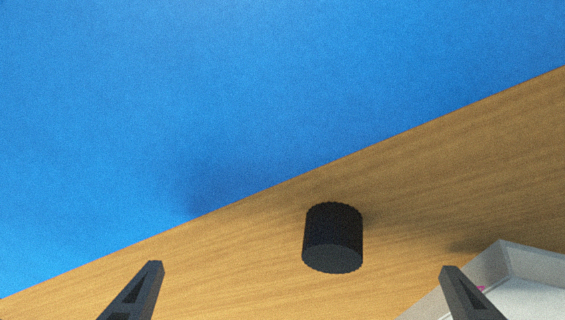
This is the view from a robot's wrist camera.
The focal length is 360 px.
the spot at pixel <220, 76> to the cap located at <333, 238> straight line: 6.3 cm
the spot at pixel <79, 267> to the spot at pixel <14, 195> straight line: 6.9 cm
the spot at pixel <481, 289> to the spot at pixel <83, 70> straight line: 15.5 cm
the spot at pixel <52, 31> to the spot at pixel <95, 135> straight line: 3.8 cm
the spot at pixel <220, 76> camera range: 9.8 cm
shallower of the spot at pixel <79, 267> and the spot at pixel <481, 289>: the spot at pixel <481, 289>
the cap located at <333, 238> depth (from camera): 12.1 cm
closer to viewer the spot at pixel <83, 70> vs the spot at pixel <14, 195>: the spot at pixel <83, 70>
